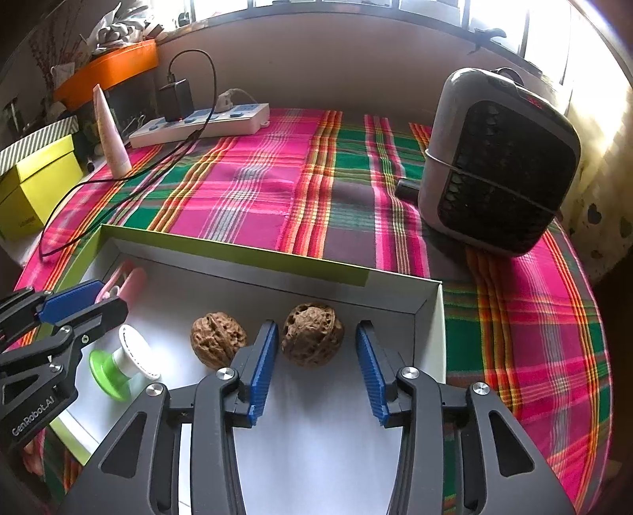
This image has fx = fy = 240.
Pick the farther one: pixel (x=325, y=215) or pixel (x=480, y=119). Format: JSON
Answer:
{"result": "pixel (x=325, y=215)"}
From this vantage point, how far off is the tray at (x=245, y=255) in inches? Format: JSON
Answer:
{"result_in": 4.9}
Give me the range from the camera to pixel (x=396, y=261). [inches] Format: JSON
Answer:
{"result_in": 6.4}
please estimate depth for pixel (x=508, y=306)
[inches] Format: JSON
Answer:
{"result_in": 5.4}
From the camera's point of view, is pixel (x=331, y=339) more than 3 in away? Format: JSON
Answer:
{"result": true}
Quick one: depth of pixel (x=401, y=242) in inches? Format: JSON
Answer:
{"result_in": 6.8}
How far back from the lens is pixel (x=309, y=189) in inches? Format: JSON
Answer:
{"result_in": 8.1}
